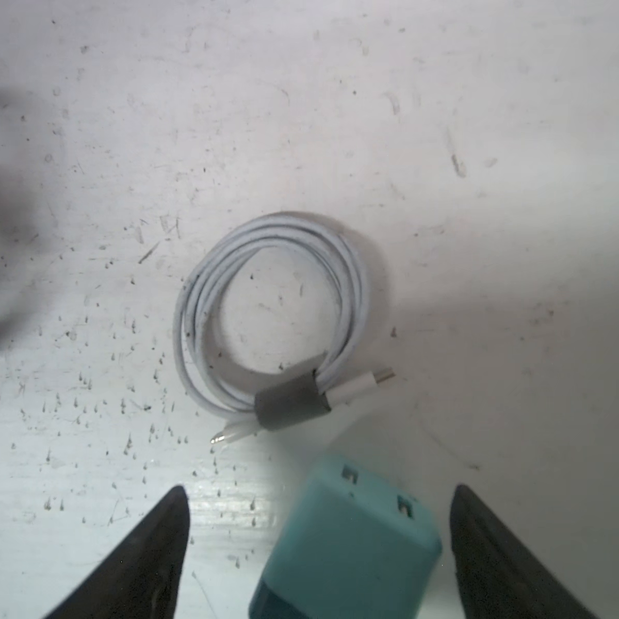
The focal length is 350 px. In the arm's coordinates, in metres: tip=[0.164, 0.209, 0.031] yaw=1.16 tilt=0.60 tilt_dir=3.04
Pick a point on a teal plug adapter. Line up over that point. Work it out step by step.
Teal plug adapter: pixel (347, 547)
Where the gripper would land: (321, 503)
Gap right in the picture ≈ 0.007 m
Gap up in the picture ≈ -0.009 m
Picture right, in the arm's axes = (cos(yaw), sin(yaw)) = (cos(1.16), sin(1.16)) = (0.399, 0.917)
Picture up, in the arm's axes = (-sin(yaw), cos(yaw)) = (-0.917, 0.399)
Move = gap right × picture right + gap up × picture up = 0.007 × (0.399, 0.917) + (-0.009) × (-0.917, 0.399) = (0.011, 0.003) m
Goal = tip + move = (0.164, 0.209) + (0.011, 0.003) = (0.175, 0.212) m
Distance to move = √(0.011² + 0.003²) = 0.011 m
Lined up already (within 0.02 m)? 0.011 < 0.02, so yes
